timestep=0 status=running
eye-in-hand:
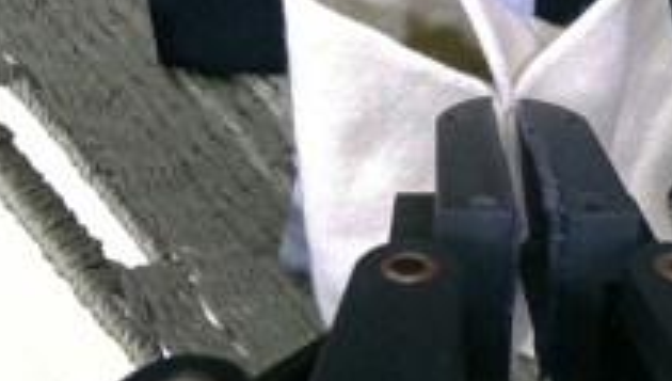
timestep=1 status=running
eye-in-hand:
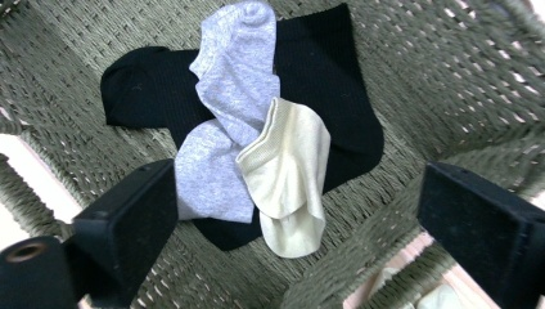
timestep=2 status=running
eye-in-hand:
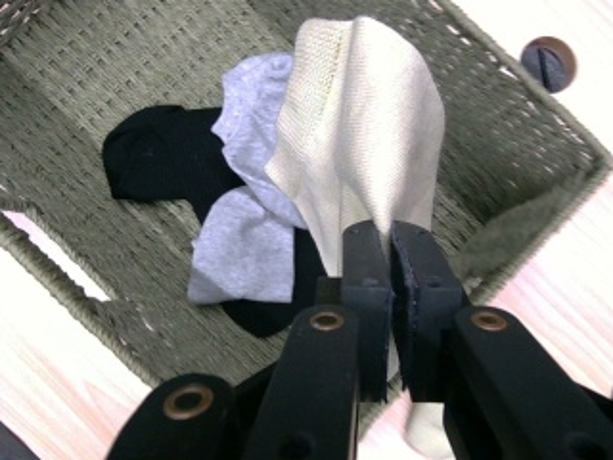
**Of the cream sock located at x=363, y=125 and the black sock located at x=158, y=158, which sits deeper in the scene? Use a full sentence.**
Of the cream sock located at x=363, y=125 and the black sock located at x=158, y=158, the one farther from the camera is the black sock.

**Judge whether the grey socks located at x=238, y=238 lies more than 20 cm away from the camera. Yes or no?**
yes

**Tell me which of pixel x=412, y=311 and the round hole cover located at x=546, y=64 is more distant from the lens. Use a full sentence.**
Comparing the round hole cover located at x=546, y=64 and pixel x=412, y=311, the more distant object is the round hole cover located at x=546, y=64.

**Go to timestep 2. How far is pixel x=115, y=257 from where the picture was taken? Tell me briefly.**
The camera is separated from pixel x=115, y=257 by 32 cm.

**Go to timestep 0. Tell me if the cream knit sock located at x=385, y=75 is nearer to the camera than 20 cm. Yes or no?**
yes

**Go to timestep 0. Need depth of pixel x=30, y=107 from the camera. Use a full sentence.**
Relative to the camera, pixel x=30, y=107 sits at a depth of 26 cm.

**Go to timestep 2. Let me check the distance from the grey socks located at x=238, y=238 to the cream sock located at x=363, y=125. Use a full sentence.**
From the grey socks located at x=238, y=238 to the cream sock located at x=363, y=125 it is 23 cm.

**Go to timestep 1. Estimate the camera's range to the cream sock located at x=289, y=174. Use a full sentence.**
The cream sock located at x=289, y=174 appears at a camera distance of 22 cm.

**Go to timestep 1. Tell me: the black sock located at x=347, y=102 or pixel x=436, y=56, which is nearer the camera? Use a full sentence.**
Between the black sock located at x=347, y=102 and pixel x=436, y=56, the one closer to the camera is pixel x=436, y=56.

